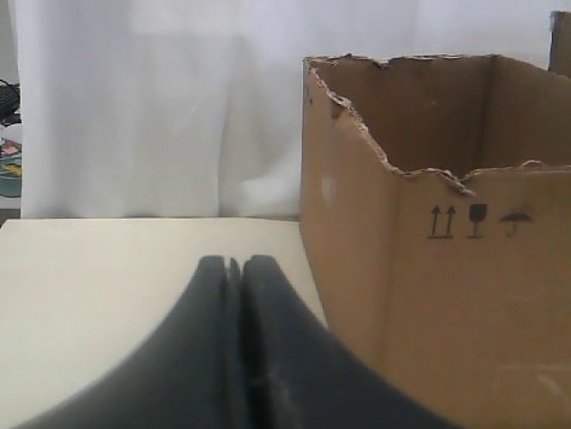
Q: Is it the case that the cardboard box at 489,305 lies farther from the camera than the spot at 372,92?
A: No.
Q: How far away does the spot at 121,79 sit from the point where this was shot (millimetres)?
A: Depth: 625 mm.
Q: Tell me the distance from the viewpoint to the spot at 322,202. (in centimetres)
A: Estimated at 52.7 cm.
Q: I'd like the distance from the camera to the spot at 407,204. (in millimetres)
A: Around 328 mm.
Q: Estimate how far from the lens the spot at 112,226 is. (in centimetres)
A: Its depth is about 68.3 cm.
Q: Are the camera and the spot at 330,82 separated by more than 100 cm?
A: No.
